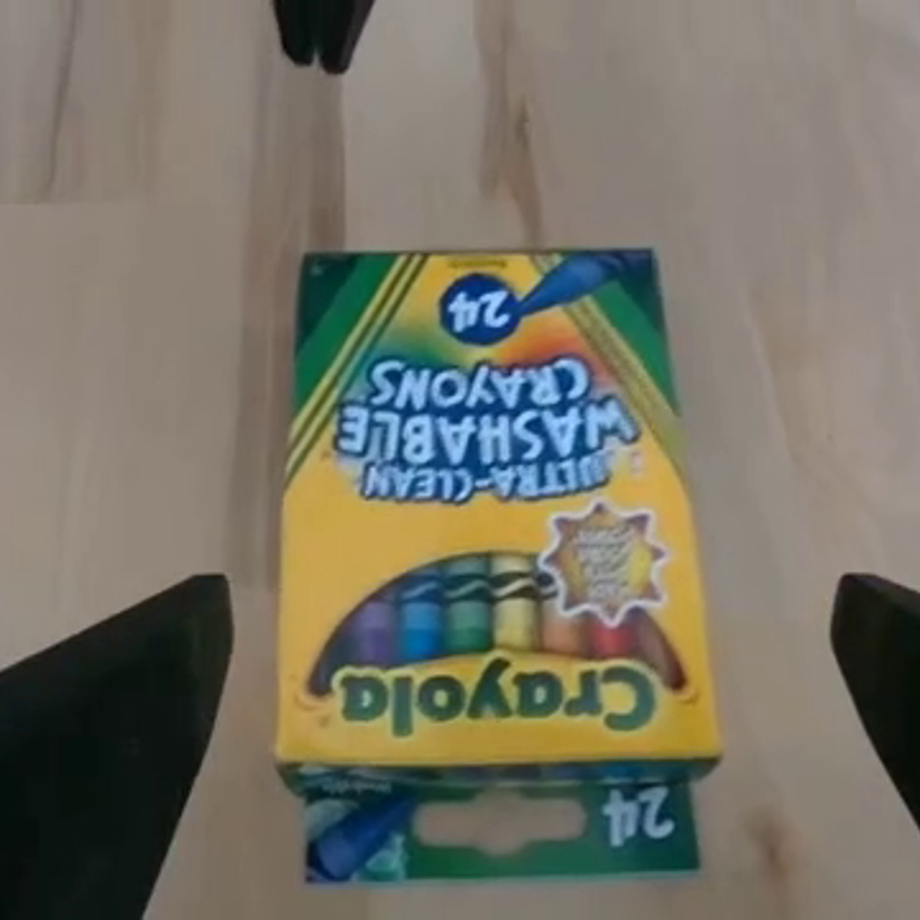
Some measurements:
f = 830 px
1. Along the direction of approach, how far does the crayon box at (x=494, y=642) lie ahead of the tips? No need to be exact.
Looks like 2 cm.
